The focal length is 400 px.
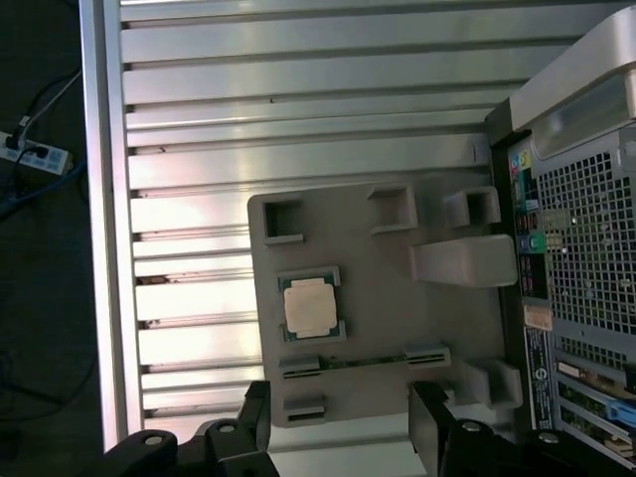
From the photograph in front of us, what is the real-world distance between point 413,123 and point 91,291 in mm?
1115

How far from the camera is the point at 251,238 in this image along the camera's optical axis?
1.161ft

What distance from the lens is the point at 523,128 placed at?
11.98 inches

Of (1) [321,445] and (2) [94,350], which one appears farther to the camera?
(2) [94,350]

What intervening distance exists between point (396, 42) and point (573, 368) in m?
0.319

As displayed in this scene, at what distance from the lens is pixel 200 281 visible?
0.357 m

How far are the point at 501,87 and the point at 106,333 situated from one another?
0.430m

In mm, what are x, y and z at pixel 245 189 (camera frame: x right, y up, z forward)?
(-65, 50, 362)

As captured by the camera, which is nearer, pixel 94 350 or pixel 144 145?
pixel 144 145

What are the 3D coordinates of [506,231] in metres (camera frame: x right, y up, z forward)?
(0.170, 0.012, 0.351)

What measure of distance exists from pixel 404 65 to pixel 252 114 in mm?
150

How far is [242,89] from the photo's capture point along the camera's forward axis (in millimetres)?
366

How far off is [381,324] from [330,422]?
100 mm

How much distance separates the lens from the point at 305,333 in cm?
33.8

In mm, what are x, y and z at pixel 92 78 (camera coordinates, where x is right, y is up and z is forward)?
(-206, 154, 360)

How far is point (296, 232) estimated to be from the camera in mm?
354

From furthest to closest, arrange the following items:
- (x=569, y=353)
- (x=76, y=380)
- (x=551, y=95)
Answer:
(x=76, y=380), (x=569, y=353), (x=551, y=95)

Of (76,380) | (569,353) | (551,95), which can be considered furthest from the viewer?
(76,380)

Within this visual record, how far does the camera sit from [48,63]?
1.184 m

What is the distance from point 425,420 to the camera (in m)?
0.130

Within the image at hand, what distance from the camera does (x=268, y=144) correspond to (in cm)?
36.5

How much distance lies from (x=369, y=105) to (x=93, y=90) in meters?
0.255

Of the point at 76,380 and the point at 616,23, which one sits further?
the point at 76,380
